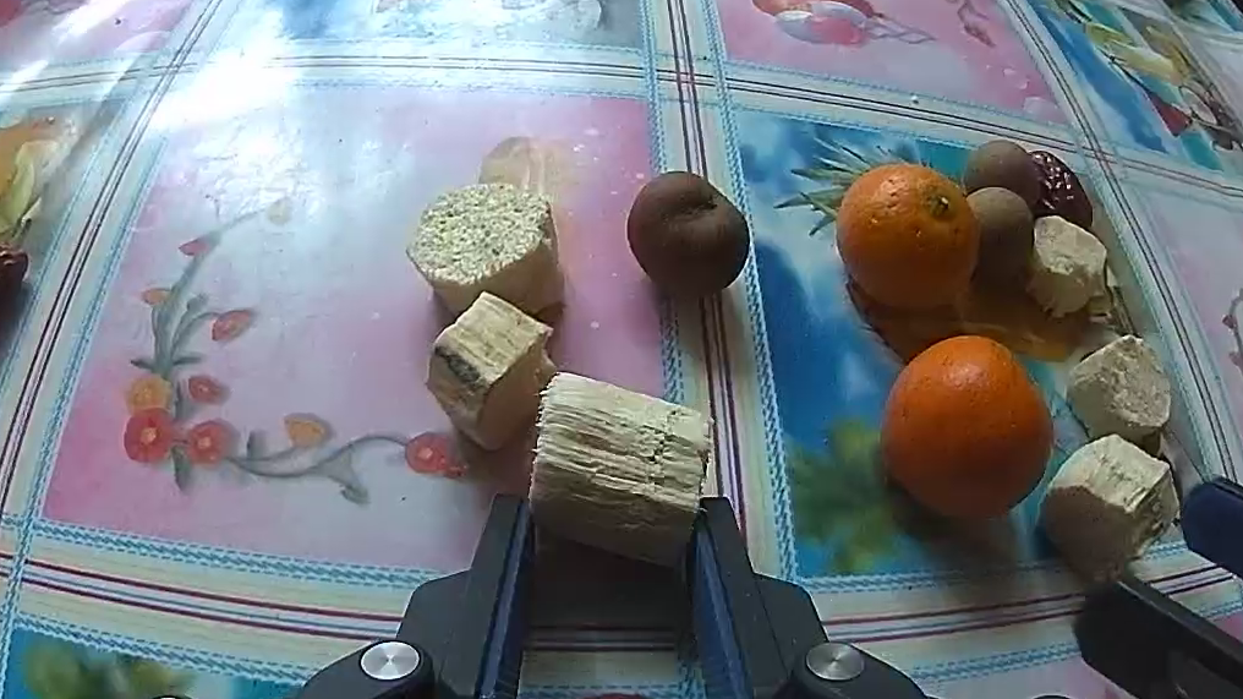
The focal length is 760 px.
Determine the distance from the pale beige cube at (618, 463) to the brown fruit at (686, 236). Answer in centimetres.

5.2 cm

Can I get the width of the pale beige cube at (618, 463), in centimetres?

2.6 cm

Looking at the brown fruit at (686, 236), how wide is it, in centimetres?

2.6 cm

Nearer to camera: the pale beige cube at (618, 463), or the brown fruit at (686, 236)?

the pale beige cube

